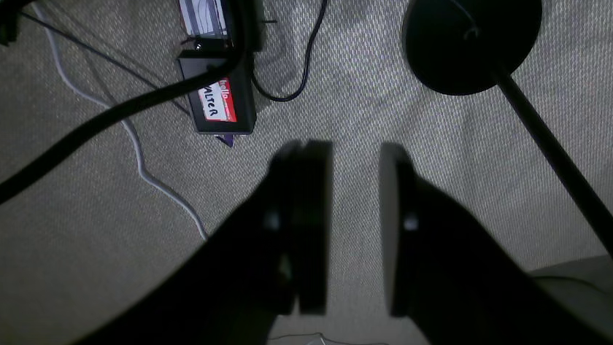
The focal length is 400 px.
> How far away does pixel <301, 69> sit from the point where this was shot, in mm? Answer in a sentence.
Pixel <301, 69> lies at roughly 694 mm from the camera.
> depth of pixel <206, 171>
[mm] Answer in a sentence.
From the viewpoint of this photo, pixel <206, 171> is 824 mm away.
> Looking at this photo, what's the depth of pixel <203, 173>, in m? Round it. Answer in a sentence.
In this image, the depth of pixel <203, 173> is roughly 0.83 m.
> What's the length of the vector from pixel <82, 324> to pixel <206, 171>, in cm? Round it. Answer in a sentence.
Going straight from pixel <82, 324> to pixel <206, 171> covers 67 cm.
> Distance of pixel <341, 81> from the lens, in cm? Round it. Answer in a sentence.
Along the camera's viewing axis, pixel <341, 81> is 70 cm out.
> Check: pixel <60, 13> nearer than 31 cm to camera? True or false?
false
